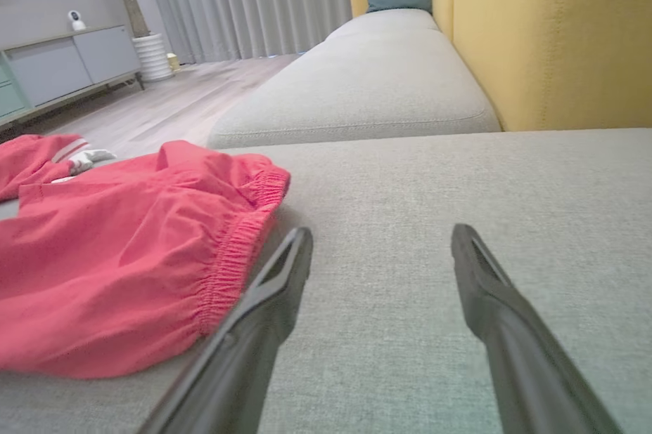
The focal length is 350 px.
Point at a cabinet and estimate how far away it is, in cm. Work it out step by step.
Position in the image: (10, 76)
Endpoints: (7, 48), (35, 116)
Apparent size = √((35 − 7)² + (116 − 48)²) = 74 px
Actual size ≈ 38.0 cm
Distance from the camera = focal length × actual size / apparent size = 350 × 38.0 / 74 = 179.7 cm
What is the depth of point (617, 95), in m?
0.48
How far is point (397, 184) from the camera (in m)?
0.30
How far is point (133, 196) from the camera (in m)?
0.25
